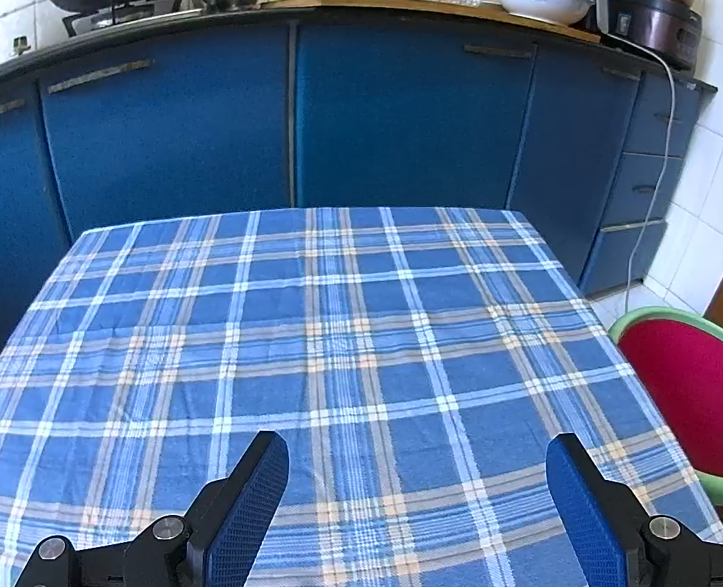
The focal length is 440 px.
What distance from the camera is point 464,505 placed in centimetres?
22.4

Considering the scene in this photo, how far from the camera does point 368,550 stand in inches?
8.06

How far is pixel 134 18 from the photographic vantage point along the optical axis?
0.63 m

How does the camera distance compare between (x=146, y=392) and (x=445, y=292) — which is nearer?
(x=146, y=392)

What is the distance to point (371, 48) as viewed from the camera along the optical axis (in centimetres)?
61.3

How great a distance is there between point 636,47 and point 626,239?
0.60 m

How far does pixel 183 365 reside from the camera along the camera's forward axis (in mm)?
315

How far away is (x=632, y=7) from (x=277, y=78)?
101.6 cm

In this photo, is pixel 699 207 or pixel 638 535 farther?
pixel 699 207

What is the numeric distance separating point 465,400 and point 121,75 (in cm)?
59.4

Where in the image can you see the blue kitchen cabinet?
(360, 120)

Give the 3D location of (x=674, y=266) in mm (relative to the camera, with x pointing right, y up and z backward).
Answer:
(1084, 113, -1256)

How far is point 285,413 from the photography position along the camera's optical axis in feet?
0.92

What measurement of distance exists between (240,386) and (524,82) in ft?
2.51

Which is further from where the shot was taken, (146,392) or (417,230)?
(417,230)

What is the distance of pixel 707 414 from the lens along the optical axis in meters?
0.41

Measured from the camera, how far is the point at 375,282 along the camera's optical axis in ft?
1.32

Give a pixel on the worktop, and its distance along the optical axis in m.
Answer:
[317,334], 0.342 m

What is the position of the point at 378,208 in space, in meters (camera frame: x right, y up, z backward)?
(0.019, 0.101, -0.519)
